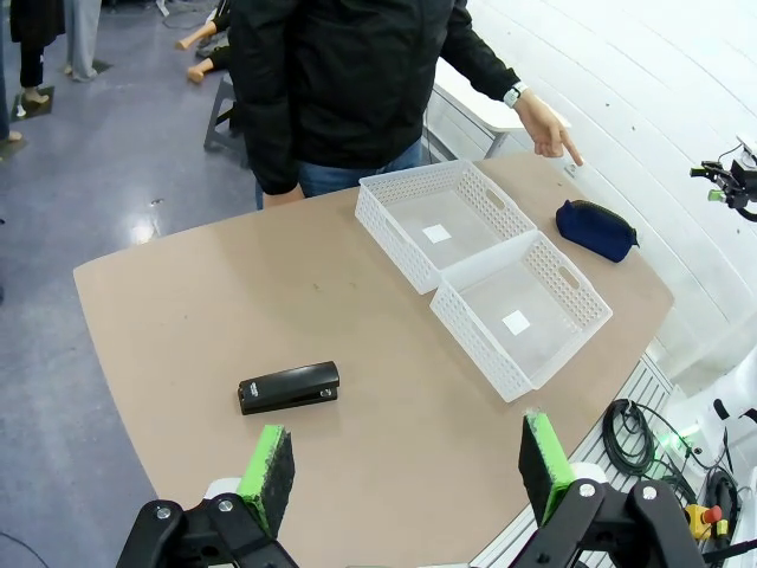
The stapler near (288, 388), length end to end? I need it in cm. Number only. 11.5
